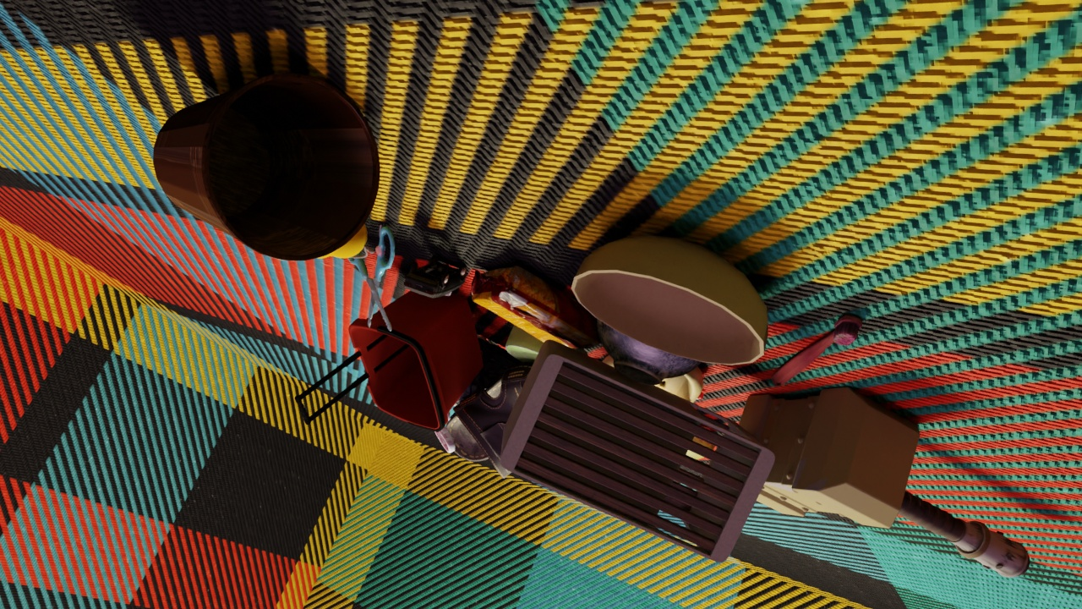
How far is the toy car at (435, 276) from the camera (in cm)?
80.7
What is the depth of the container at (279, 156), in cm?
61.5
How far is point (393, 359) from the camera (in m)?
0.86
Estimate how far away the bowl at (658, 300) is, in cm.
59.4
